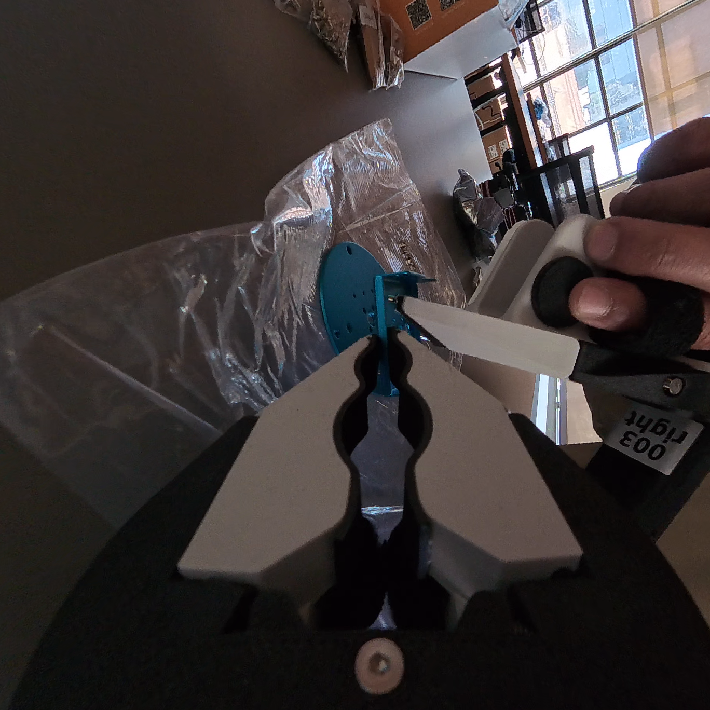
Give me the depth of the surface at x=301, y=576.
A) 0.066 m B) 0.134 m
A

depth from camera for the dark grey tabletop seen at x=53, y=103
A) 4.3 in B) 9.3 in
A

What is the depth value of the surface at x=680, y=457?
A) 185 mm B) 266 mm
A

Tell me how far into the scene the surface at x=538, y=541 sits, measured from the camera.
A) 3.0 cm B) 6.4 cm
B

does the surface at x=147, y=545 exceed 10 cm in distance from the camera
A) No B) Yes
A

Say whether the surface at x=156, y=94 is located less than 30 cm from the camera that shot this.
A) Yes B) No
A

